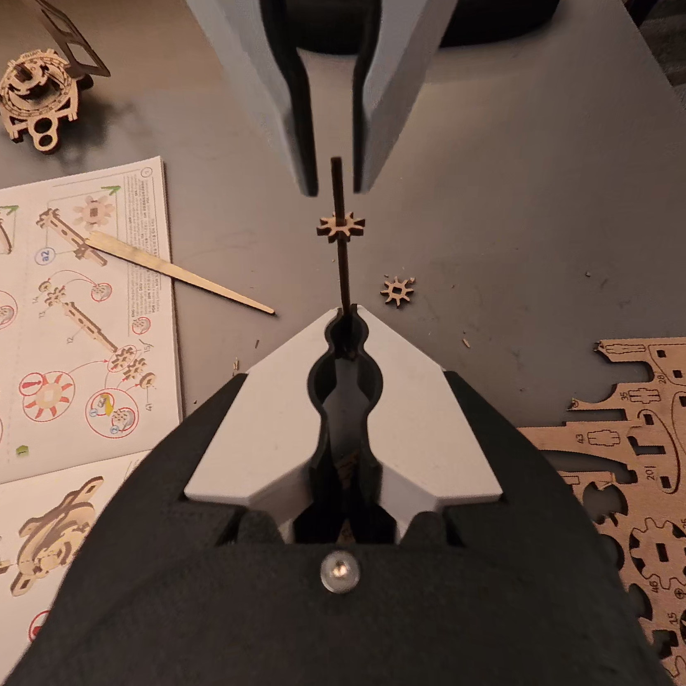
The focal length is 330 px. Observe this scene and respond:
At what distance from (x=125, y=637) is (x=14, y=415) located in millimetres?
153

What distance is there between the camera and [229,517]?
62 mm

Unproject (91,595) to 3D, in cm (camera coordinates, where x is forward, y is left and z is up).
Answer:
(5.3, 3.9, -3.9)

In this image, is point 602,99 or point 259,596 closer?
point 259,596

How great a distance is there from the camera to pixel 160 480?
6.9 centimetres

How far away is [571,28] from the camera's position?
202mm

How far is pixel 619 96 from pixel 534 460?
23.5 centimetres

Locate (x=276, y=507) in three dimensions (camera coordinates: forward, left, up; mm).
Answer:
(68, 13, -33)

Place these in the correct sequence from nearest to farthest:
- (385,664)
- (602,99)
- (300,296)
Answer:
(385,664) → (300,296) → (602,99)

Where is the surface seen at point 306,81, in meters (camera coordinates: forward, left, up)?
(0.076, 0.008, 0.060)

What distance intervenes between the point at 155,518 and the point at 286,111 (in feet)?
0.287

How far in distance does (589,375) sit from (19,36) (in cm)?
39.0

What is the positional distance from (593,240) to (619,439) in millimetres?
96

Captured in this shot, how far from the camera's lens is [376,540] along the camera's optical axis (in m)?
0.129

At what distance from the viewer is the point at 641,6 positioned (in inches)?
18.97

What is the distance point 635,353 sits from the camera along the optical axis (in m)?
0.142

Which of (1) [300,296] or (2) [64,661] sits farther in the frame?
(1) [300,296]

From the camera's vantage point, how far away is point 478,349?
5.86 inches

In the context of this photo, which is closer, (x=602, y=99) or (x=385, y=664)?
(x=385, y=664)

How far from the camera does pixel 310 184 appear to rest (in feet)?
0.302

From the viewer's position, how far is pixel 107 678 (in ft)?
0.137

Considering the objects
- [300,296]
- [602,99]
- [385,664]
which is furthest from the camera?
[602,99]

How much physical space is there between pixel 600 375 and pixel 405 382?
10.9 centimetres
